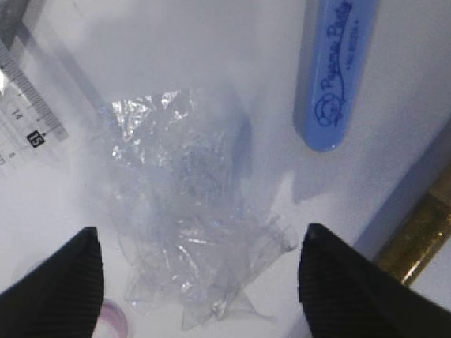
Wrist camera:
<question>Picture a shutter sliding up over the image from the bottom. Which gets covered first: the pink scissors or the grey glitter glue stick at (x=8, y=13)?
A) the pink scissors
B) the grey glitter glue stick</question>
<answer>A</answer>
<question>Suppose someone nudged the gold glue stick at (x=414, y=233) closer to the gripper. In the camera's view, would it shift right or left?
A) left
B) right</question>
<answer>A</answer>
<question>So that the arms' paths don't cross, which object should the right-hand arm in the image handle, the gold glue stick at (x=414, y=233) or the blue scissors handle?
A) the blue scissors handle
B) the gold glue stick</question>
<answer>B</answer>
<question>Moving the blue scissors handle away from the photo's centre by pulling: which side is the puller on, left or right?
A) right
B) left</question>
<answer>A</answer>
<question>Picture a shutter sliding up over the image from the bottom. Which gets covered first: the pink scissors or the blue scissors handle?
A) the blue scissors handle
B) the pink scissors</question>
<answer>B</answer>
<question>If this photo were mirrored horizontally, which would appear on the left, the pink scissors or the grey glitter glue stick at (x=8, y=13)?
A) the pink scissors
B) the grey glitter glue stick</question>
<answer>A</answer>
